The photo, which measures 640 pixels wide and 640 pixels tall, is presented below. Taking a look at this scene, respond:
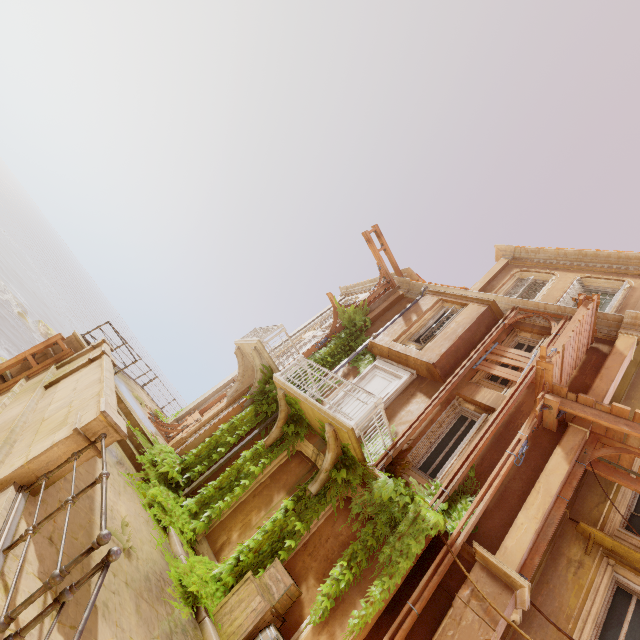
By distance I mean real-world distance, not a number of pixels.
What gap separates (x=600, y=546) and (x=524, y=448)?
8.42 ft

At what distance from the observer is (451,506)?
23.5 feet

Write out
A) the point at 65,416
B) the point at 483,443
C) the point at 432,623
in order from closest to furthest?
the point at 65,416 < the point at 432,623 < the point at 483,443

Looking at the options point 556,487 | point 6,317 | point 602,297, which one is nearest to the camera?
point 556,487

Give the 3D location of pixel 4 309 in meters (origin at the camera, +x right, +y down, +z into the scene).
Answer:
(-39.28, -1.31, 39.84)

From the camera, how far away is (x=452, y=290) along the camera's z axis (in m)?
13.7

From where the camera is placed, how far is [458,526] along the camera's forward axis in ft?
21.9

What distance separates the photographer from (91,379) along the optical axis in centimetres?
694

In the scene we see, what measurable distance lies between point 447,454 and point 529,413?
244cm

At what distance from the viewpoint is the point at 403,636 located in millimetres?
5688

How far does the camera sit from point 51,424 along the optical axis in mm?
5340

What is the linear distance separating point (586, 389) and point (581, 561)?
4.07 m

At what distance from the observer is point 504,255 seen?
1507 cm

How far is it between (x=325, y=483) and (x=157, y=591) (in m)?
4.12

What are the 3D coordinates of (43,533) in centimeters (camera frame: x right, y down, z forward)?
(-330, 255, 382)

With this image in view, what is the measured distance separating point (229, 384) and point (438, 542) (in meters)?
12.2

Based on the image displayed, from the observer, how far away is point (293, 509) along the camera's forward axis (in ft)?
26.5

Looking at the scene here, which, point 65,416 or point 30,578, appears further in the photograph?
point 65,416

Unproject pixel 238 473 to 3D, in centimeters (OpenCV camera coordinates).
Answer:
(-240, 453, 944)

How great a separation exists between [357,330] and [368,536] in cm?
822

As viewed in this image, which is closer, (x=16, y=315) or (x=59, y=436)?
(x=59, y=436)

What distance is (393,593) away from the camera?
6.30 metres

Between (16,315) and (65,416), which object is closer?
(65,416)
